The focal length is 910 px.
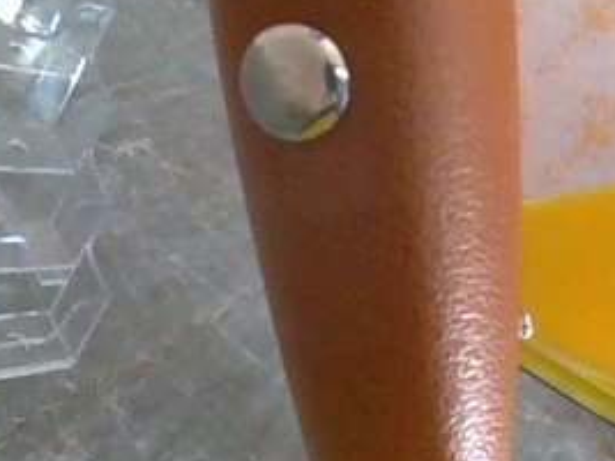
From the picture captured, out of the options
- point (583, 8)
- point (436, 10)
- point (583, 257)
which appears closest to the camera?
point (436, 10)

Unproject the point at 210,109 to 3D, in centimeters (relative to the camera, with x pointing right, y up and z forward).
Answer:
(-5.2, 6.7, 51.8)

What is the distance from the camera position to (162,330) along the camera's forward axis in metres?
0.372

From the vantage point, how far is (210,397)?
362 millimetres

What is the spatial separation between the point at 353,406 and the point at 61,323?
0.982 feet

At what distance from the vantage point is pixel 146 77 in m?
0.499

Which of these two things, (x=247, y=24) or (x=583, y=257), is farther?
(x=583, y=257)

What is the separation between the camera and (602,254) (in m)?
0.129

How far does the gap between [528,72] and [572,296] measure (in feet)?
2.133

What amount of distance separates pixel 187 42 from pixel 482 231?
522 millimetres

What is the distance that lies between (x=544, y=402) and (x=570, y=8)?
353 millimetres

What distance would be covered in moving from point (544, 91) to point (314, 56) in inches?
28.55

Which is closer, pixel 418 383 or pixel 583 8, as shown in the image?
pixel 418 383

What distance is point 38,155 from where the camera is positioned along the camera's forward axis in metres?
0.325

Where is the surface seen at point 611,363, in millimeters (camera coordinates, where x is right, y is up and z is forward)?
(44, -19, 125)

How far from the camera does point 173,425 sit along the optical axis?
1.119 feet

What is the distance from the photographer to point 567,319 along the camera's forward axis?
13.1cm

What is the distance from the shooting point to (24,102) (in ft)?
1.049

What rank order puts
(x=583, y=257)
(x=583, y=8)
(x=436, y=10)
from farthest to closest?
1. (x=583, y=8)
2. (x=583, y=257)
3. (x=436, y=10)

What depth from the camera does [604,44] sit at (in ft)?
2.321

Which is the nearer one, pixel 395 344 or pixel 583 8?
pixel 395 344

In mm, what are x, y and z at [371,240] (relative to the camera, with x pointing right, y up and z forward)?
(4, -1, 53)

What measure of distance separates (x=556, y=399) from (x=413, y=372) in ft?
1.688
